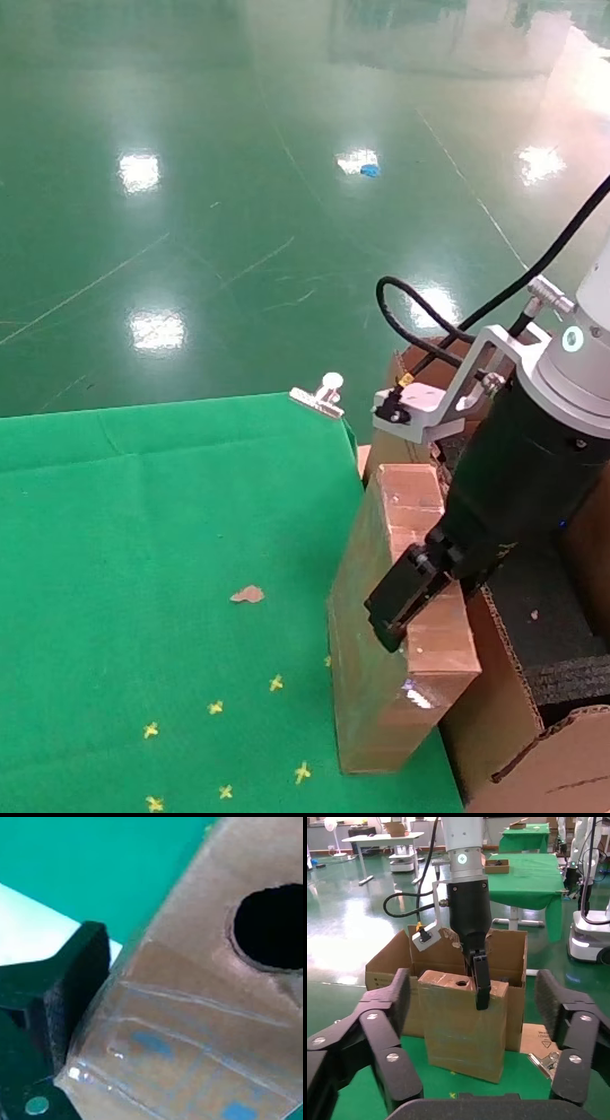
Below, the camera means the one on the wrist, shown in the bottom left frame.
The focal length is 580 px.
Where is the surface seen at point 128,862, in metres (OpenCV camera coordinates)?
(-0.014, -0.067, 0.359)

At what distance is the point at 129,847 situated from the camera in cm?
35.3

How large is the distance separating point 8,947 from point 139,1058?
0.731 metres

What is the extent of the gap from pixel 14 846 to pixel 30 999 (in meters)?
0.279

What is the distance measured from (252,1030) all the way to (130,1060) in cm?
2.8

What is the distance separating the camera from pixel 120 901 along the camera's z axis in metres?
0.376

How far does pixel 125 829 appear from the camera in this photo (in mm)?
347

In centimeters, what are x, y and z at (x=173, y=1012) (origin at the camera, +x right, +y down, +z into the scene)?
(0.4, 0.8, 11.5)

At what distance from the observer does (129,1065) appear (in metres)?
0.126

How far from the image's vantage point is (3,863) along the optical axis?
390 mm

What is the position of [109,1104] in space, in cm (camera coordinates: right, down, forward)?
(-0.9, 3.0, 13.4)

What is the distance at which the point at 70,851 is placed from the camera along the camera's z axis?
1.209 feet

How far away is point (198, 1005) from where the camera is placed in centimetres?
11.3

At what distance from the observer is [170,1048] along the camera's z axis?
0.395ft

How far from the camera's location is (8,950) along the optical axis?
830mm

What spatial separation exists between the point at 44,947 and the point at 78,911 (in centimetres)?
42.6
